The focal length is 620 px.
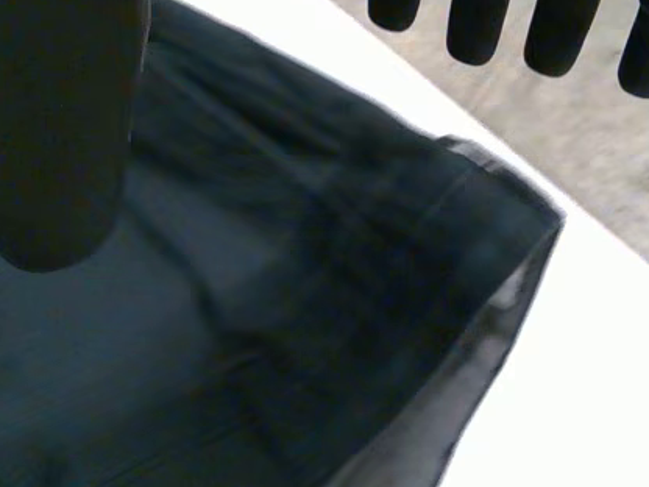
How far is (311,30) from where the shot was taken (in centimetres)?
67.5

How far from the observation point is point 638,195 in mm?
635

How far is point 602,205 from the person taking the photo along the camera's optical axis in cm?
66.0

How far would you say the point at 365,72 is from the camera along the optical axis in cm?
66.0

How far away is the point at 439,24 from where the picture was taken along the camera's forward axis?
0.729 m

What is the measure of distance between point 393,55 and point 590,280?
39.0 cm

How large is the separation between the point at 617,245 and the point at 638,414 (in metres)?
0.284

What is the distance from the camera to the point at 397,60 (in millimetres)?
756

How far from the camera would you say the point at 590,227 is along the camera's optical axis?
2.092 feet

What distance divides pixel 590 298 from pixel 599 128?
246 mm

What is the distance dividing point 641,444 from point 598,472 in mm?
63

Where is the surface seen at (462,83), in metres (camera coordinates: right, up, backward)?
(0.168, 0.194, -0.729)

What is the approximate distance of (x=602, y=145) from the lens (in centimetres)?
64.6

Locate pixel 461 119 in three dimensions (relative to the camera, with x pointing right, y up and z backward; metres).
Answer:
(0.159, 0.144, -0.700)

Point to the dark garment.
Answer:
(205, 401)
